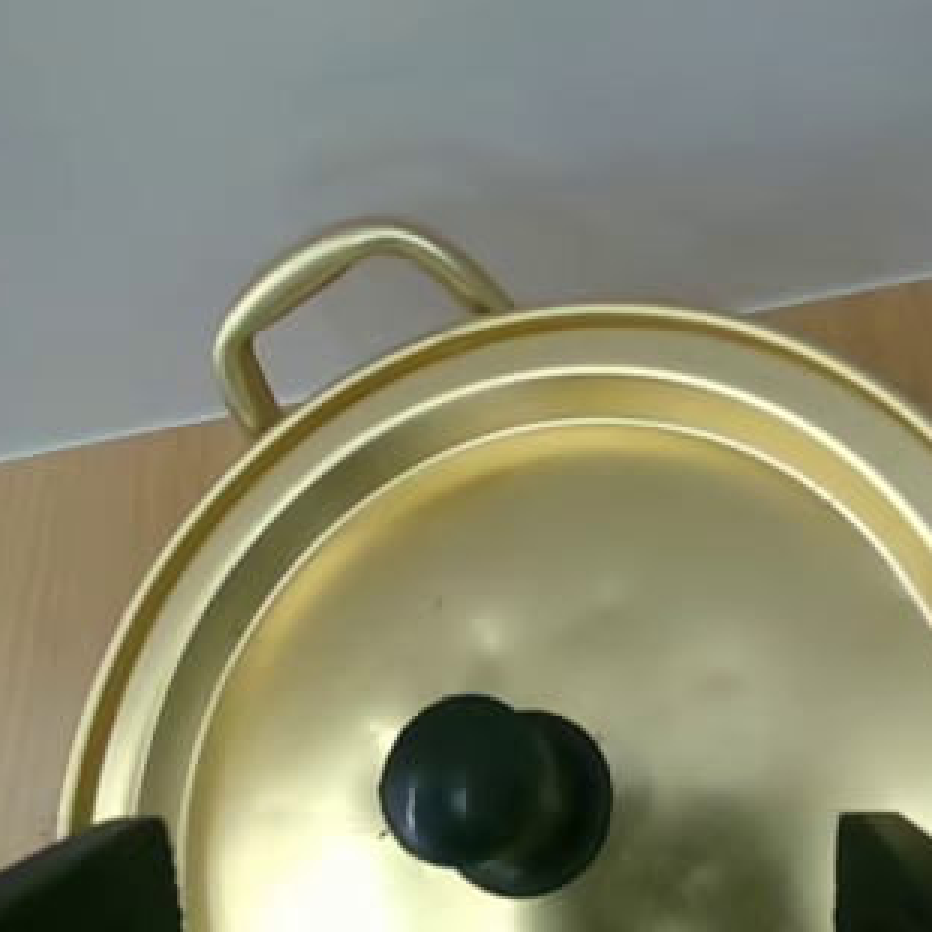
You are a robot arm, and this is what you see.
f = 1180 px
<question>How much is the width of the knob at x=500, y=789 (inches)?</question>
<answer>roughly 1.0 in</answer>
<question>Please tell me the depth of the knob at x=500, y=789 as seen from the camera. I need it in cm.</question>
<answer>Roughly 15.4 cm.</answer>
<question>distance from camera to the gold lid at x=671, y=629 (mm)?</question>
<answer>Around 185 mm.</answer>
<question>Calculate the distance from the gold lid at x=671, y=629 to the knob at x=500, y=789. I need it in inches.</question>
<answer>roughly 1.7 in</answer>
